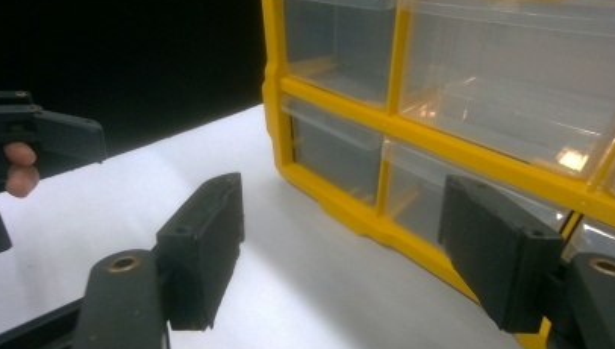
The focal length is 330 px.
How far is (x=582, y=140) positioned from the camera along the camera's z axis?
6.23 inches

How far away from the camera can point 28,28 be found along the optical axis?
33.5cm

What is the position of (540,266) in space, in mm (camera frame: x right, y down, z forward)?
(49, 19, 68)

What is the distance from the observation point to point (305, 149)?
340 mm

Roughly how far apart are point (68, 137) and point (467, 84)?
239mm

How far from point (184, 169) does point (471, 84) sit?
329mm

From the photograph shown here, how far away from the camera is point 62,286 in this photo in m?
0.271

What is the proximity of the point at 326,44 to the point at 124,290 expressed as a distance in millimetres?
242

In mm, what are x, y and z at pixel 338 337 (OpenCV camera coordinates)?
(21, 113, 227)

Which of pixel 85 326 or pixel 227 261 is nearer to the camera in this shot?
pixel 85 326

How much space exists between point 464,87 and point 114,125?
41.3 cm

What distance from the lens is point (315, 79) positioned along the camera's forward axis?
0.927 ft

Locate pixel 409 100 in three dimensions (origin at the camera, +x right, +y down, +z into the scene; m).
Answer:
(0.070, -0.050, 0.223)

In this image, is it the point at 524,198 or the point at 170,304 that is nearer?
the point at 170,304

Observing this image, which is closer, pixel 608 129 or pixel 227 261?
pixel 227 261

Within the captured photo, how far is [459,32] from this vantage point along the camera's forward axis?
0.598 feet

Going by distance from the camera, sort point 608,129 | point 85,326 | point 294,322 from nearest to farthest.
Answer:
point 85,326 < point 608,129 < point 294,322

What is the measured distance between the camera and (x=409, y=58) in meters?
0.211

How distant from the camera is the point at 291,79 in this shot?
304 millimetres

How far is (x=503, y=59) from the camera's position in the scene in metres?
0.172

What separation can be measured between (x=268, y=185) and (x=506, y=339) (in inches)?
9.94

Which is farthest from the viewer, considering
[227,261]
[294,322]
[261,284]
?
[261,284]

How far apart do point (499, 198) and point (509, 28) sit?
125 millimetres
